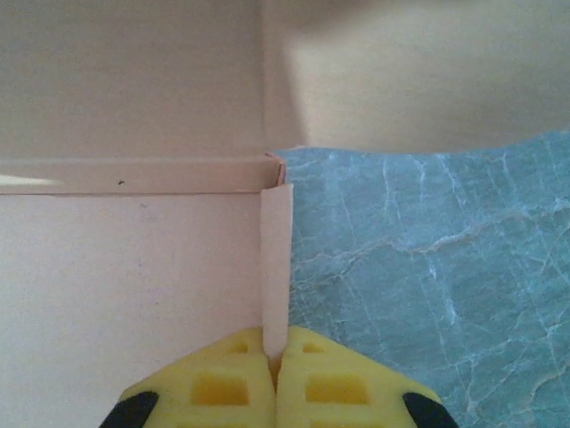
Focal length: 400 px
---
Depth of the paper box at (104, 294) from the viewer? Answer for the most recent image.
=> Approx. 4.7 inches
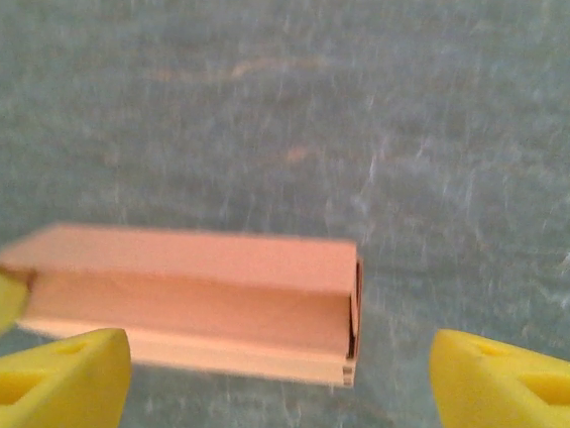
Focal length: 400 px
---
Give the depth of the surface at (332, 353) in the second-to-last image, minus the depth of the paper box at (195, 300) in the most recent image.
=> -3.2 inches
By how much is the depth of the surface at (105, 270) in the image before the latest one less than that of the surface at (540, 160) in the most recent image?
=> 6.4 inches
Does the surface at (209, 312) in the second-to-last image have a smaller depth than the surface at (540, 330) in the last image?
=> Yes
